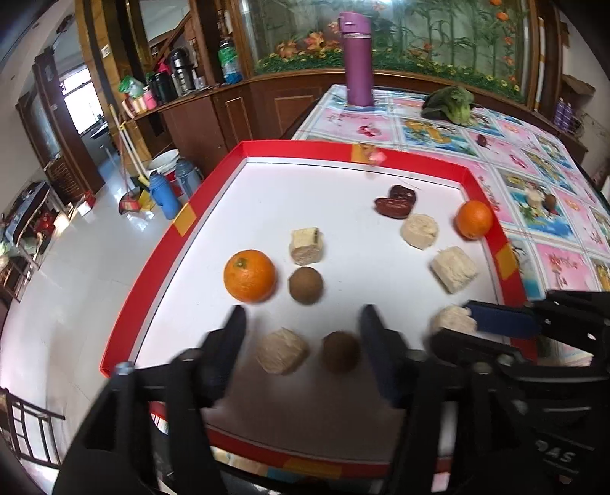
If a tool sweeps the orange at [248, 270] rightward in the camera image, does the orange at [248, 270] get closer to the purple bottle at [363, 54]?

yes

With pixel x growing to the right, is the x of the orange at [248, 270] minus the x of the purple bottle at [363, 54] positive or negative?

negative

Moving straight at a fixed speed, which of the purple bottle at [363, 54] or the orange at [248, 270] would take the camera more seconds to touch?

the purple bottle

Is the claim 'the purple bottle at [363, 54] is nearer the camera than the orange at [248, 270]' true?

no

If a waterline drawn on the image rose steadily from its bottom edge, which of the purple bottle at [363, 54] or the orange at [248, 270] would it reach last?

the purple bottle

